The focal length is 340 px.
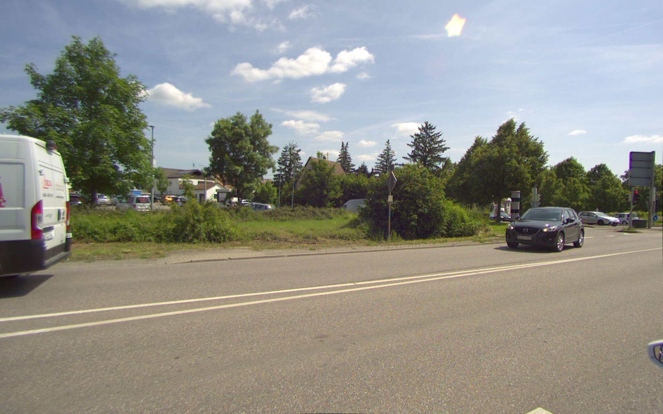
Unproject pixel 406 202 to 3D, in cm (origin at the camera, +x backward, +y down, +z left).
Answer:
(-2010, -40, -426)

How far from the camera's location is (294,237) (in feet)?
54.7

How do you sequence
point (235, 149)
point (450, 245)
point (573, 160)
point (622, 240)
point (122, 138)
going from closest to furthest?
point (450, 245), point (622, 240), point (122, 138), point (235, 149), point (573, 160)

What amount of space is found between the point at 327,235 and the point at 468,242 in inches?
291

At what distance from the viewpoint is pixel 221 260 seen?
8670 millimetres

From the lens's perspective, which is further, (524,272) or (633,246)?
(633,246)

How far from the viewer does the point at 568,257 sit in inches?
418

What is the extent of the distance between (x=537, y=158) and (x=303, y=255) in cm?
3057

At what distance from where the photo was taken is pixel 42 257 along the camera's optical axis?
5.40 meters

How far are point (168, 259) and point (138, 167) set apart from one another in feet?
42.8

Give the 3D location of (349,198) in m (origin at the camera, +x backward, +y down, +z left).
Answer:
(-43.93, -1.34, -2.04)

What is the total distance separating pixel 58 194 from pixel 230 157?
2013 centimetres

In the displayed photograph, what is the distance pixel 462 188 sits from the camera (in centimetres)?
3741

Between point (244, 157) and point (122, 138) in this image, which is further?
point (244, 157)

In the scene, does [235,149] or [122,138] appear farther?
[235,149]

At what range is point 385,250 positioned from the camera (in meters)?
11.5

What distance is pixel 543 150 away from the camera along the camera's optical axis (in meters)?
31.7

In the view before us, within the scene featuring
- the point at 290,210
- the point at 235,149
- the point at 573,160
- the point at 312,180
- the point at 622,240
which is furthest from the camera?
the point at 573,160

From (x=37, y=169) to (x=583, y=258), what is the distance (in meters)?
13.3

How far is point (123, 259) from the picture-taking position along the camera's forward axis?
8684mm

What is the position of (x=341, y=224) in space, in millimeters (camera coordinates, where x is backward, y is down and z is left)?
(-22383, 942, -470)

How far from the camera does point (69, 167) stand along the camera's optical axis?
5565 mm

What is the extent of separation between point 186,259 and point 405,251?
6.69m
